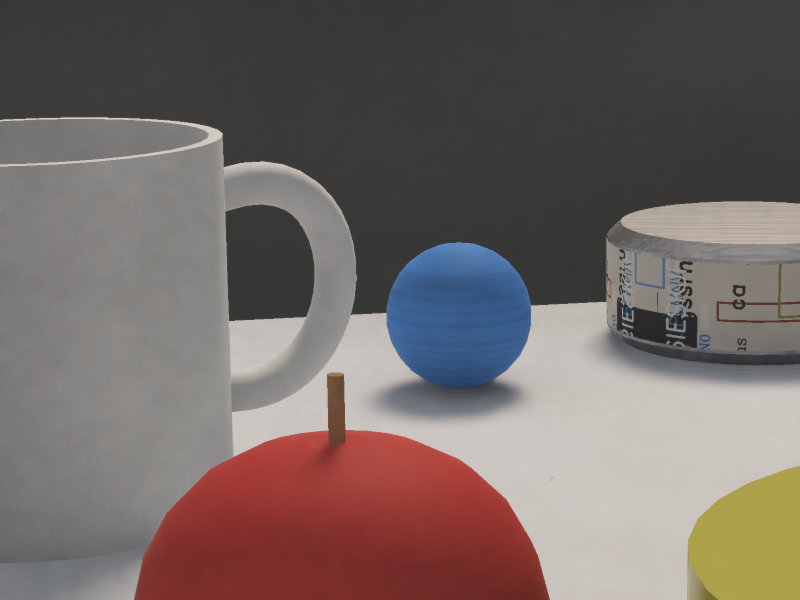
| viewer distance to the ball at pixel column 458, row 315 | 21.4 inches |
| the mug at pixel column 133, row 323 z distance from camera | 16.7 inches |
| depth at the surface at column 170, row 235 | 16.8 inches |
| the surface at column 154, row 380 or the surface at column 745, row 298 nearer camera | the surface at column 154, row 380 |
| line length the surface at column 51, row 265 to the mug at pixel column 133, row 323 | 0.9 inches |
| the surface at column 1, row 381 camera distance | 16.4 inches |
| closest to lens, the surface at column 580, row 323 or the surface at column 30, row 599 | the surface at column 30, row 599 |
